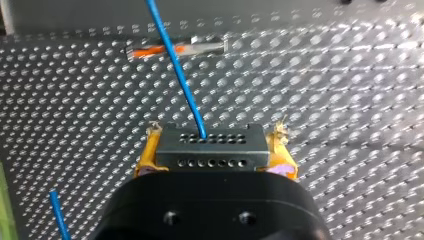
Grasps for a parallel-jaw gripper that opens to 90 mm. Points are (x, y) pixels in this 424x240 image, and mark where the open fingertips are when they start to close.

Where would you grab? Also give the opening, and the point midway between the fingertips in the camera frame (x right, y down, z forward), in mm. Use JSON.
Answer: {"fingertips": [[145, 39], [149, 65]], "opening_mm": 30, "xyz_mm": [-73, -82, 347]}

